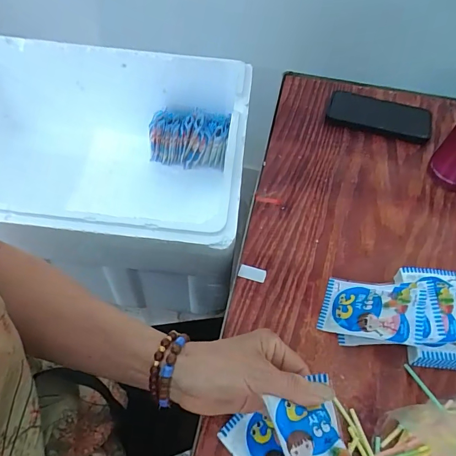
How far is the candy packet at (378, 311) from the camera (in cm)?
41.3
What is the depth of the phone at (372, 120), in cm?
63.0
